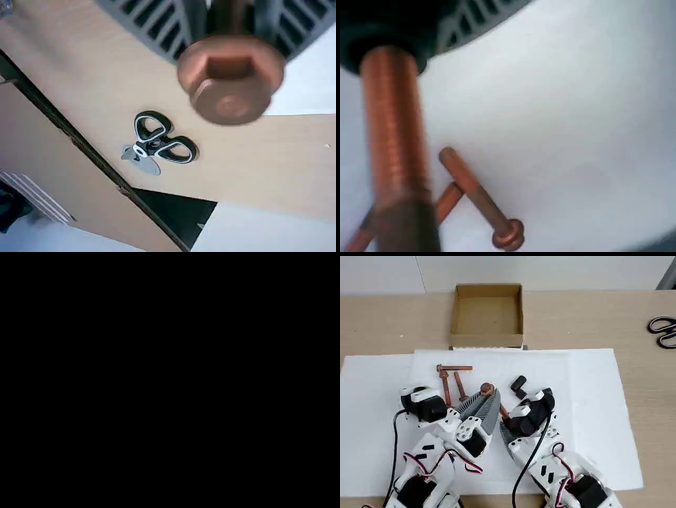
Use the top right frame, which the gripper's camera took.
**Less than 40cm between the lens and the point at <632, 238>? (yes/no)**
yes

